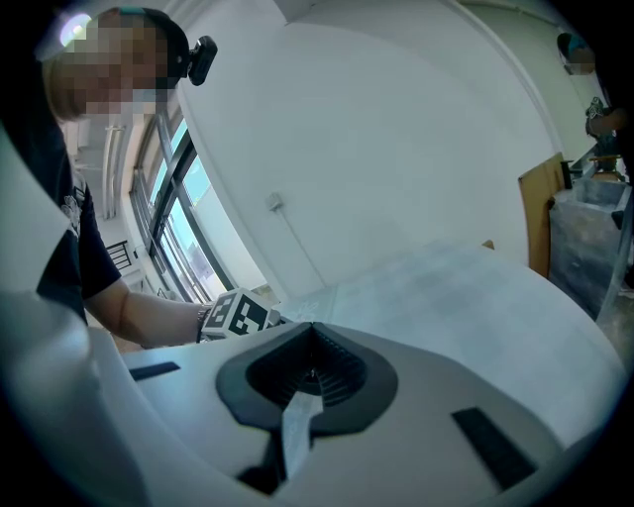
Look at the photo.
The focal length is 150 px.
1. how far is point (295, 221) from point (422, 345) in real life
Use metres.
0.780 m.
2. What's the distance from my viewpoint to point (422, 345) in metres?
0.182 m.
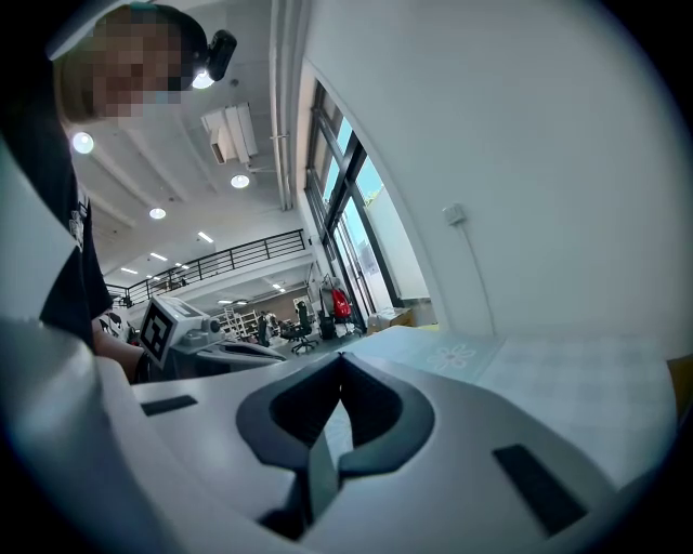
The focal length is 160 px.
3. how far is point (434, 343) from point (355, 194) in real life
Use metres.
2.143 m.
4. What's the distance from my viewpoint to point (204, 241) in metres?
4.179 m.
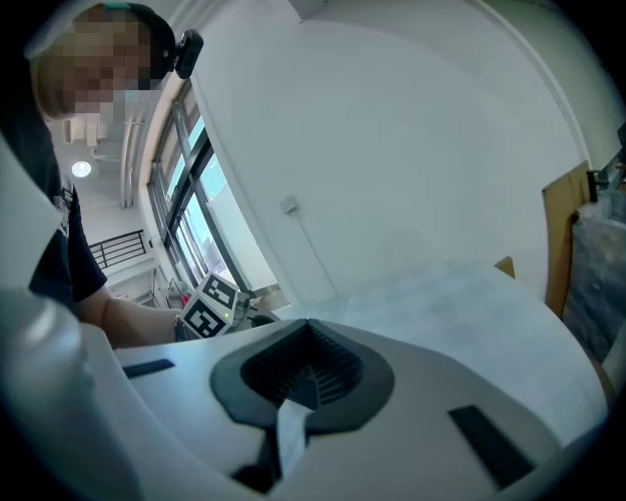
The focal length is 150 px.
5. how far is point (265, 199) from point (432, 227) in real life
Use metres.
0.934 m.
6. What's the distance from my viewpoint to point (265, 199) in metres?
0.917 m.
